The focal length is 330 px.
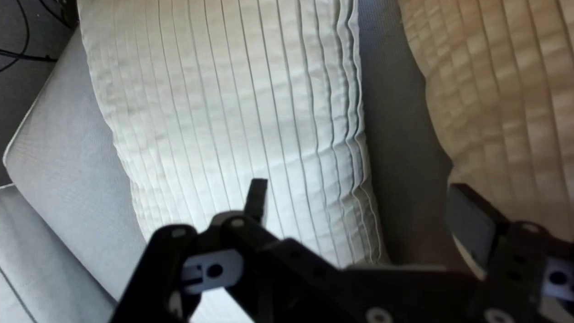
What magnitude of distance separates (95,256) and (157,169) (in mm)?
376

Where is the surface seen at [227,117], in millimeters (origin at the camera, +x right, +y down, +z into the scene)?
(-49, -37, 278)

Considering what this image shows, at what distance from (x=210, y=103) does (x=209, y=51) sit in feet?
0.134

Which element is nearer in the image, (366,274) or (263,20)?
(366,274)

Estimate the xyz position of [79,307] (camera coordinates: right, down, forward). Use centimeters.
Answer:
(-37.4, 26.3, 60.4)

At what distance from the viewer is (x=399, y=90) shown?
31.1 cm

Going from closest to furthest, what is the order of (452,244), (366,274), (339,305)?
(339,305), (366,274), (452,244)

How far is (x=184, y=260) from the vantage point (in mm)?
98

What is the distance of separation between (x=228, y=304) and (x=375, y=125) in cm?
24.0

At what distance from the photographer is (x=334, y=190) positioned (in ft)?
0.947

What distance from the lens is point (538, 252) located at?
9.5 centimetres

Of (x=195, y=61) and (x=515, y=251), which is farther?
(x=195, y=61)

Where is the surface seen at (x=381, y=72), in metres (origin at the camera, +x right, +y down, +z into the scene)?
(0.088, -0.082, 0.309)

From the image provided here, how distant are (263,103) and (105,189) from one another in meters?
0.366

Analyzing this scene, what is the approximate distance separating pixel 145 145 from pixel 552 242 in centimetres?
29.9

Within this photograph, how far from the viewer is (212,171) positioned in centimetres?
29.1

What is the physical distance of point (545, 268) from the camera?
0.088m

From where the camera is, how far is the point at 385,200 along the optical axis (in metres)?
0.355

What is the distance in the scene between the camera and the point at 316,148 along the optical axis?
0.280 meters

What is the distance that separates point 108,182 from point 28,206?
0.813 ft

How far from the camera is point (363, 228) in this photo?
30.2cm

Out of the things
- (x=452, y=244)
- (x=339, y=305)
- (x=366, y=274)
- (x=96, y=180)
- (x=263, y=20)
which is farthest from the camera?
(x=96, y=180)

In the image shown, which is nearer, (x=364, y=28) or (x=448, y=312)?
(x=448, y=312)
